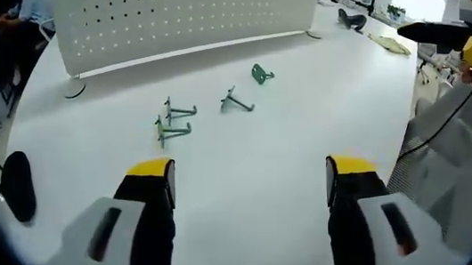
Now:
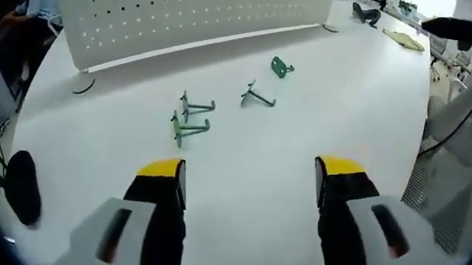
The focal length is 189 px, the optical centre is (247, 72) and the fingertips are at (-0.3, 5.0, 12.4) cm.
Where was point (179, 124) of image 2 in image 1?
[162, 127]
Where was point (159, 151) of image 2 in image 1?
[144, 153]
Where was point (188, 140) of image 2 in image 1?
[170, 142]
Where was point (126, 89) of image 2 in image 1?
[114, 95]
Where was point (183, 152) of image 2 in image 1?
[168, 153]
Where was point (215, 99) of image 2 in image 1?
[197, 104]
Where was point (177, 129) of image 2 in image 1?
[161, 131]
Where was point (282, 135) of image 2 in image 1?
[261, 138]
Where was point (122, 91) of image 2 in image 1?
[111, 96]
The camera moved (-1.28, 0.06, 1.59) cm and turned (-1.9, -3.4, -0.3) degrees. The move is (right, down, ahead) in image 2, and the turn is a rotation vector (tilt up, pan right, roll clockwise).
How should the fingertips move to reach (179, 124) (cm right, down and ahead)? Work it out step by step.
In image 1: (162, 127)
Lens distortion: too large to triangulate
Estimated depth ~ 20.8 cm
Right of the camera ~ -8.1 cm
Down from the camera ~ 6.2 cm
Offset = (right, down, depth) - fingertips = (-8.1, 6.2, 20.8) - (-0.3, 5.0, 12.4) = (-7.8, 1.2, 8.4) cm
Is that point where the fingertips would close? no
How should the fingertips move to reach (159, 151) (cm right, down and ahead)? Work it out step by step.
In image 1: (144, 153)
Lens distortion: too large to triangulate
Estimated depth ~ 17.3 cm
Right of the camera ~ -9.4 cm
Down from the camera ~ 8.5 cm
Offset = (right, down, depth) - fingertips = (-9.4, 8.5, 17.3) - (-0.3, 5.0, 12.4) = (-9.1, 3.5, 4.9) cm
Is that point where the fingertips would close? no
